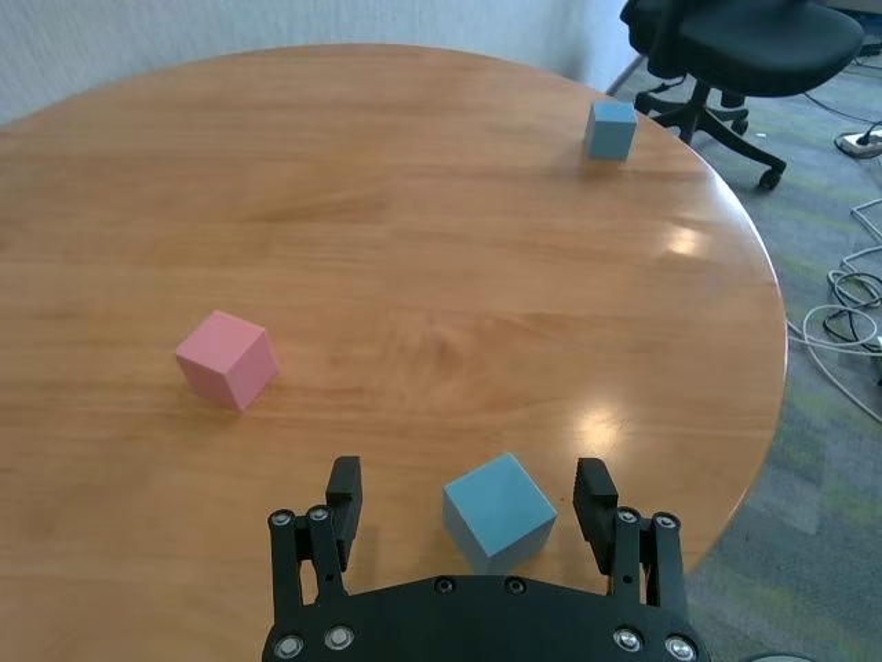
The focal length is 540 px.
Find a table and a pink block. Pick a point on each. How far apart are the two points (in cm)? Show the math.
Table: at (415, 207), depth ≈ 36.7 cm
Pink block: at (228, 359), depth ≈ 23.8 cm
Gap across the image ≈ 12.5 cm
Depth gap = 36.7 − 23.8 = 12.9 cm
Total distance = √(gap across the image² + depth gap²) = √(12.5² + 12.9²) = 18.0 cm
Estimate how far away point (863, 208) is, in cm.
162.6
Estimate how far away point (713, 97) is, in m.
1.91
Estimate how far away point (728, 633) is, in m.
0.86
